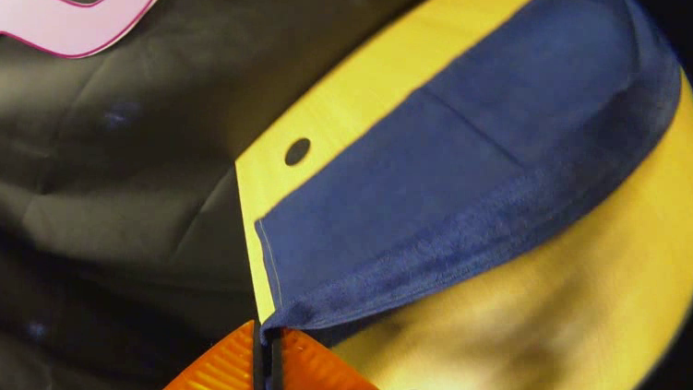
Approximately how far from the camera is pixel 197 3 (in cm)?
32.3

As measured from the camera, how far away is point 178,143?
1.564 feet

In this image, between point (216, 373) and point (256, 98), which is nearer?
point (216, 373)

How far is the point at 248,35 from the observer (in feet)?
1.336

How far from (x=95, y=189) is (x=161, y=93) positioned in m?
0.262

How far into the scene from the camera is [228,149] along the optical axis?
545 mm

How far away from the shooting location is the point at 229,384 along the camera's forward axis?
0.244ft

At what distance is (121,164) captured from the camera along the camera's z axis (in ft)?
1.414

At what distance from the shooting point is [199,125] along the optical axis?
0.478 m

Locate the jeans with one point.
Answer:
[467,171]

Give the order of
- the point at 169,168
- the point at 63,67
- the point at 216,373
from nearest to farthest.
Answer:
1. the point at 216,373
2. the point at 63,67
3. the point at 169,168

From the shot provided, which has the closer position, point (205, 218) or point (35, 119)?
point (35, 119)

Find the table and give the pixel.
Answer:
(356, 106)

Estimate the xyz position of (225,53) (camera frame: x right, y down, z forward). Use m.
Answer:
(-0.185, -0.274, 0.410)

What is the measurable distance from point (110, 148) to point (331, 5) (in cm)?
50.2

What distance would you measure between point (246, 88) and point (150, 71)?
17.5cm

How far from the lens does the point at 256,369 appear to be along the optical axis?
87 millimetres

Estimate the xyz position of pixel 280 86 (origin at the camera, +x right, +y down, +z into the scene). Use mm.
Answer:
(-112, -231, 505)

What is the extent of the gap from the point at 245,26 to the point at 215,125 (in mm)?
219
